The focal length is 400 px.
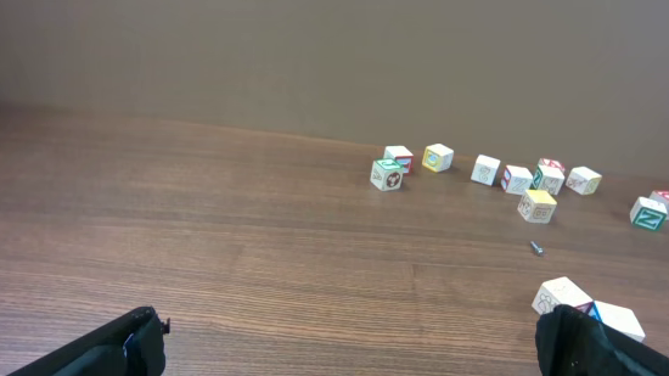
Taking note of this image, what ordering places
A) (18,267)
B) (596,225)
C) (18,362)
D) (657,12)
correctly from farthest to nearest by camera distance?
(657,12) > (596,225) > (18,267) > (18,362)

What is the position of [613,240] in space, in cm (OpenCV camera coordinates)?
(33.2, 6.2, 44.8)

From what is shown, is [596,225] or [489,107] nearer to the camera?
[596,225]

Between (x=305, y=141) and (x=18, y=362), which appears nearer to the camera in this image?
(x=18, y=362)

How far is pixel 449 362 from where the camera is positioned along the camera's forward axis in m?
0.288

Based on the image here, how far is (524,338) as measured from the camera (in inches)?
12.26

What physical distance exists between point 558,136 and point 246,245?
51.6 centimetres

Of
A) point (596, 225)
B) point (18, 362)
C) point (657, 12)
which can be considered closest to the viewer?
point (18, 362)

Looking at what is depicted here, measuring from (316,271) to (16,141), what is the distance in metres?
0.438

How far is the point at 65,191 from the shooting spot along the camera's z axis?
43.2cm

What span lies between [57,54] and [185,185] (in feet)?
1.074

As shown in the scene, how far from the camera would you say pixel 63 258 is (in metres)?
0.347

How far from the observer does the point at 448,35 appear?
0.548 meters

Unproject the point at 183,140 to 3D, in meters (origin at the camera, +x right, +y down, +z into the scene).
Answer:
(-0.213, -0.067, 0.569)

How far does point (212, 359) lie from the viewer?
0.904ft

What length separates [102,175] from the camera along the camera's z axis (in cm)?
46.5

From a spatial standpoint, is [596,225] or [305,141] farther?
[305,141]

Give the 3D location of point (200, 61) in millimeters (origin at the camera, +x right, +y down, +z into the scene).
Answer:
(-196, -185, 588)

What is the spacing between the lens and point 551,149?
0.620 meters

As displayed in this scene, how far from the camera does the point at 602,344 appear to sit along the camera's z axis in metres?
0.072

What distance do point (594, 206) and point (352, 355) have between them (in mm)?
426

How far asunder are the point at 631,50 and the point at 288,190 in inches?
20.72

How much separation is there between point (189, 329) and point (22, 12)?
1.807 ft
